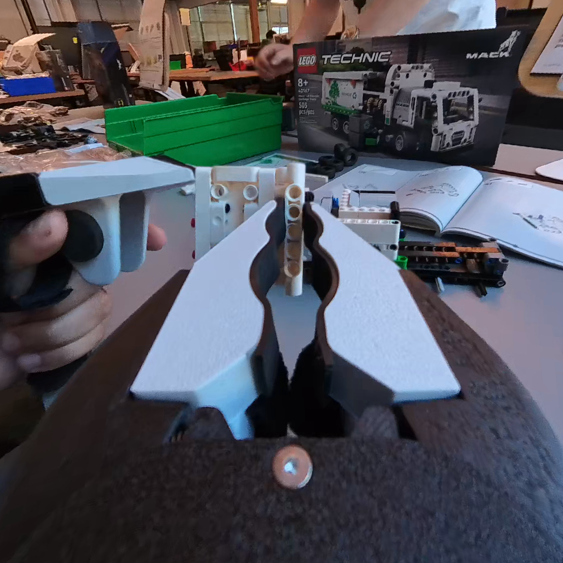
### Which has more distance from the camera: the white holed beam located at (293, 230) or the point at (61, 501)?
the white holed beam located at (293, 230)

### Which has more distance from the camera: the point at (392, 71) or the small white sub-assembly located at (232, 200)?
the point at (392, 71)

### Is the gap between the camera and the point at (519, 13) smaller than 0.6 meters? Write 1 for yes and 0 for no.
0

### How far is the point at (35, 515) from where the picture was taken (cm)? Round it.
approx. 5 centimeters

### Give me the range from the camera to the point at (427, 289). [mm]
approx. 87 millimeters

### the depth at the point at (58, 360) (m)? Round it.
approx. 0.20 meters

